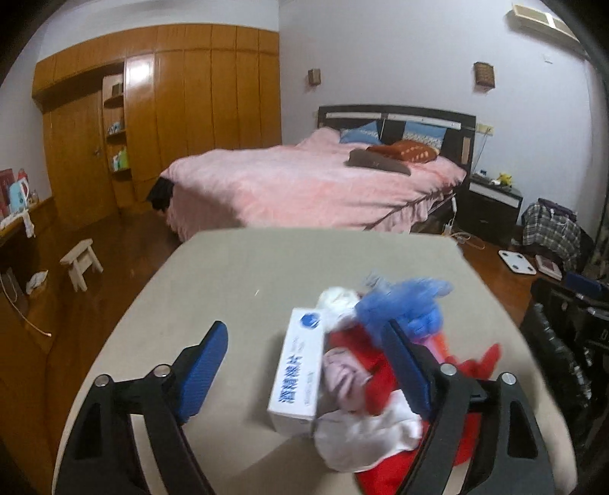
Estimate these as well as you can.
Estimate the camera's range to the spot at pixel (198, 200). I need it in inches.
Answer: I'd say 36.9 inches.
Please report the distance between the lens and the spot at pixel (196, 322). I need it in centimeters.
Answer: 26.5 centimeters from the camera.
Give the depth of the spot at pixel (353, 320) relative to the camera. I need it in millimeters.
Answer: Approximately 225 millimeters.
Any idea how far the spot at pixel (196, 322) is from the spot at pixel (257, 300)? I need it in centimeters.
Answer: Approximately 8.7 centimeters.
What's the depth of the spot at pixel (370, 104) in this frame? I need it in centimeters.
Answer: Its depth is about 210.9 centimeters.
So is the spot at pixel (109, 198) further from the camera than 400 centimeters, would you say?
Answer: No.
